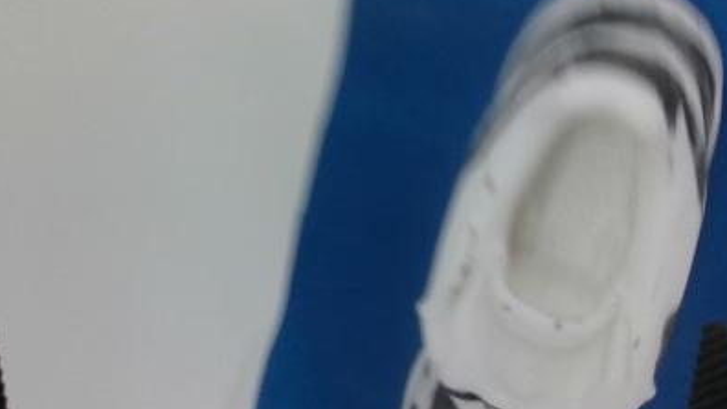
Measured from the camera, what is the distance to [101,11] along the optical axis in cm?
26.2

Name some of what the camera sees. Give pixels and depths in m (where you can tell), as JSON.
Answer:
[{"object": "mat", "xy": [393, 116], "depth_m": 0.237}, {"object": "shoe", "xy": [575, 263]}]

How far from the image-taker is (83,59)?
0.269 metres

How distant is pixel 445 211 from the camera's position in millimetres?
243

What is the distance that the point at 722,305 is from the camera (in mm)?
220

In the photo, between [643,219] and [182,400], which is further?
[182,400]

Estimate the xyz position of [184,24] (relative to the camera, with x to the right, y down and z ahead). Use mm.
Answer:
(-56, -56, 255)

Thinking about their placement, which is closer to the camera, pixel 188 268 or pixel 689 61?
pixel 689 61

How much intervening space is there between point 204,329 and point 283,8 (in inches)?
4.64

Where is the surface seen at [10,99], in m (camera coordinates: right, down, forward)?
(-0.123, -0.036, 0.283)

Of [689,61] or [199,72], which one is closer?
[689,61]

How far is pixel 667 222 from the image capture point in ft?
0.664

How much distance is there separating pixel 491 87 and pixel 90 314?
0.173 metres

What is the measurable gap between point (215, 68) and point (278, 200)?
46 millimetres

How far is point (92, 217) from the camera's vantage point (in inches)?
11.40

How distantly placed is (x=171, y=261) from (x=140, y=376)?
0.051 m

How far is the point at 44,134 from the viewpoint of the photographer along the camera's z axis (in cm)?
28.4

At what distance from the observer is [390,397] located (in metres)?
0.272
